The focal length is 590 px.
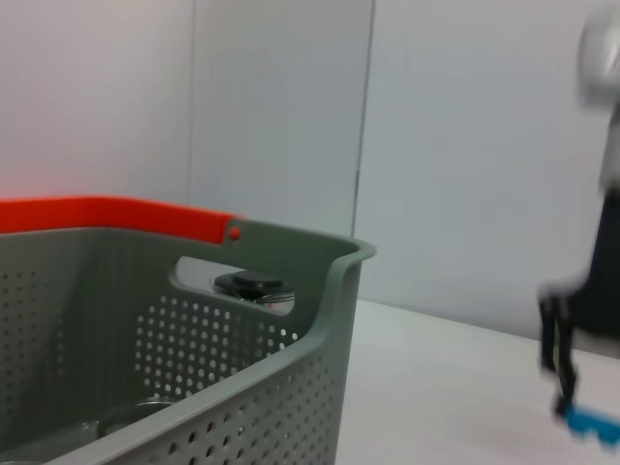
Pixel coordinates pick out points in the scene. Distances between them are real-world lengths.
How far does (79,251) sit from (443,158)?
55.0 cm

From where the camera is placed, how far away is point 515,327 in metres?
0.835

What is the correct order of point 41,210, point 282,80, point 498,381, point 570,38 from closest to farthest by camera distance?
point 41,210 → point 498,381 → point 570,38 → point 282,80

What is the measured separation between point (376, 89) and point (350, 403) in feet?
1.587

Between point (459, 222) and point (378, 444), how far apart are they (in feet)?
1.409

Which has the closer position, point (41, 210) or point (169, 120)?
point (41, 210)

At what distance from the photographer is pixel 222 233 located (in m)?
0.432

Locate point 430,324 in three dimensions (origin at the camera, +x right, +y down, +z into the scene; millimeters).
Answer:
(177, 123, 827)

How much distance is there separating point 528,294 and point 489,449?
0.367 meters

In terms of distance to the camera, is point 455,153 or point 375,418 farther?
point 455,153

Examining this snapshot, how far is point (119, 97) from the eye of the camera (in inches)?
19.07

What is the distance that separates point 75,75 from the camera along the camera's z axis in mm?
444

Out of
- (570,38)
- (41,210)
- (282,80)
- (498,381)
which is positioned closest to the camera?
(41,210)

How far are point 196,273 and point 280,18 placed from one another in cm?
45.4

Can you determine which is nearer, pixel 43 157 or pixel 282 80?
pixel 43 157

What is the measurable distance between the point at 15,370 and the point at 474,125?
64.1 cm

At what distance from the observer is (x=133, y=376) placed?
472 millimetres

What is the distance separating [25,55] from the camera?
0.408m

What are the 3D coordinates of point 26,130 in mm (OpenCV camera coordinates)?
(-194, -74, 418)

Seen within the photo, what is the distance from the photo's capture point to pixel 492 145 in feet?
2.668

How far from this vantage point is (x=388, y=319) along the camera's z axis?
0.831 m

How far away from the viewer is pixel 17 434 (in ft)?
1.416

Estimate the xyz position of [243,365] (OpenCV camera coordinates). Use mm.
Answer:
(-44, 94, 430)
